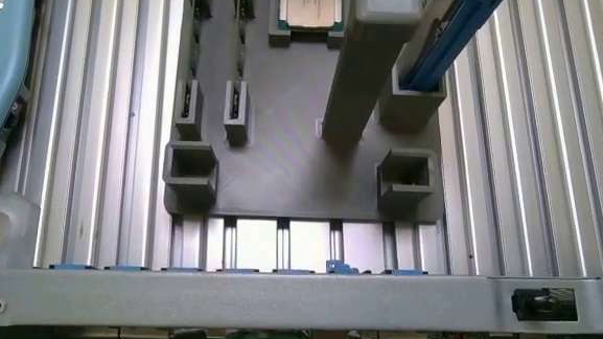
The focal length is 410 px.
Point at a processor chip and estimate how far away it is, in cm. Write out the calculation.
Pixel: (309, 4)
Endpoints: (281, 5), (335, 5)
Size in pixels = 335 − 281 = 54 px
Physical size ≈ 4.4 cm
Distance = focal length × physical size / size in pixels = 410 × 4.4 / 54 = 33.4 cm
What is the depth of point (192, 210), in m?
0.306
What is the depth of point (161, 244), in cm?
30.5
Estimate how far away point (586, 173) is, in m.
0.321
